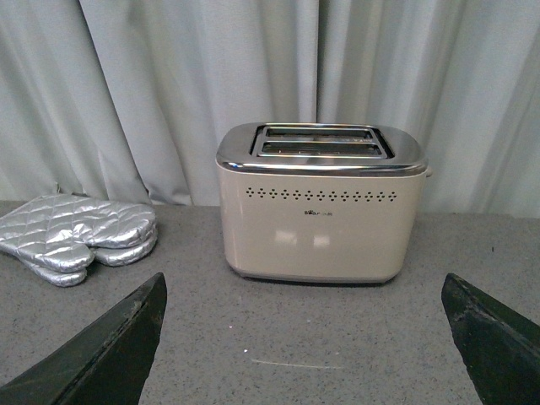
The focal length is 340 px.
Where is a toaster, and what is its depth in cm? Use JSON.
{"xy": [319, 197], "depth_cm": 38.3}
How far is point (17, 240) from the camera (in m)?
0.503
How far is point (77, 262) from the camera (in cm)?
46.1
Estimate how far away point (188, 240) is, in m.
0.562
